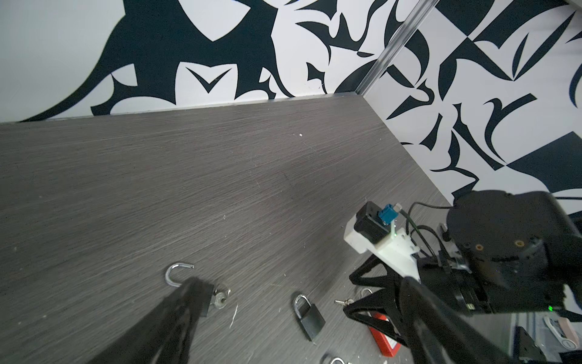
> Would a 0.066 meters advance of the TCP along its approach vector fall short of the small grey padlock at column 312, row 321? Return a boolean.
true
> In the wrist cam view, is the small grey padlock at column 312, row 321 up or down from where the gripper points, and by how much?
Roughly 0.218 meters down.
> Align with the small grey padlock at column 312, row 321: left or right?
Easy: right.
